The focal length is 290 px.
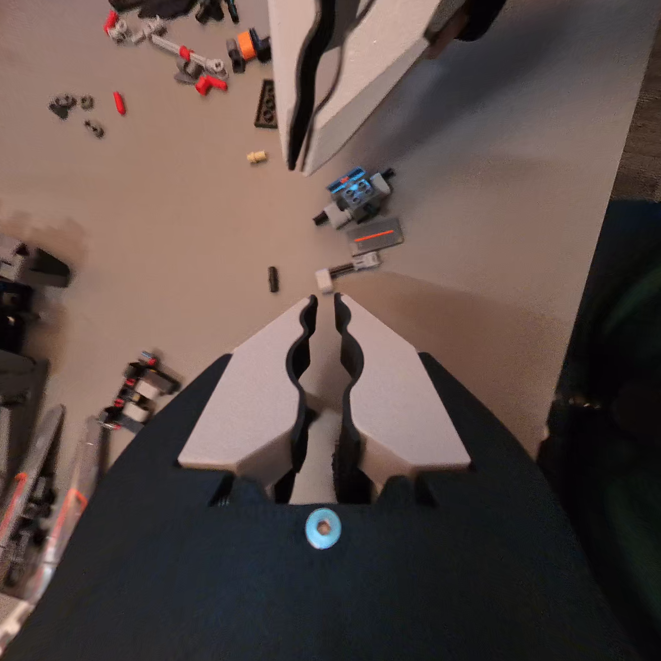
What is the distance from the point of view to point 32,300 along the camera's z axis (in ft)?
0.675

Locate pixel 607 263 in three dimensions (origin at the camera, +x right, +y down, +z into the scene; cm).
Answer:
(22.1, -5.3, 23.4)

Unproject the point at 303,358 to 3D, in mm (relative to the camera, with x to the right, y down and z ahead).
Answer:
(-10, 10, 107)

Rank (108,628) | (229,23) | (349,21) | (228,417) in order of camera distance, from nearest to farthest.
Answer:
(108,628) < (228,417) < (349,21) < (229,23)

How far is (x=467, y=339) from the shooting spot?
0.564 feet

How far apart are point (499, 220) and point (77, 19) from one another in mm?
340

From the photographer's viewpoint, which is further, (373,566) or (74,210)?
(74,210)

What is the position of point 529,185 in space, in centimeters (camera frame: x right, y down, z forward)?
(11.8, -8.6, 17.2)

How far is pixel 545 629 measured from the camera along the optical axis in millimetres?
40

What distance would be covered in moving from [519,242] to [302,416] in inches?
6.67

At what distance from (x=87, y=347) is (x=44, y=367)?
0.032m

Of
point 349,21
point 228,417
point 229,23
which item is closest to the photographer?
point 228,417

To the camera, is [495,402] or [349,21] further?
[495,402]

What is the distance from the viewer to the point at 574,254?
0.168 meters

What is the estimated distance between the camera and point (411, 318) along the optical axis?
0.579 ft

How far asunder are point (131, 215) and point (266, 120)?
0.375 ft

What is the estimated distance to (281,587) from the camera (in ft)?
0.141

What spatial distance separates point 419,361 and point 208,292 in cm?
15.2

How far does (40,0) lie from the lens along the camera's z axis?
0.715ft

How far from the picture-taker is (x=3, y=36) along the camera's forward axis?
0.220 meters

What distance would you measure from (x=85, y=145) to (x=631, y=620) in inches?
17.20

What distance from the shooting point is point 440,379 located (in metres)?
0.085
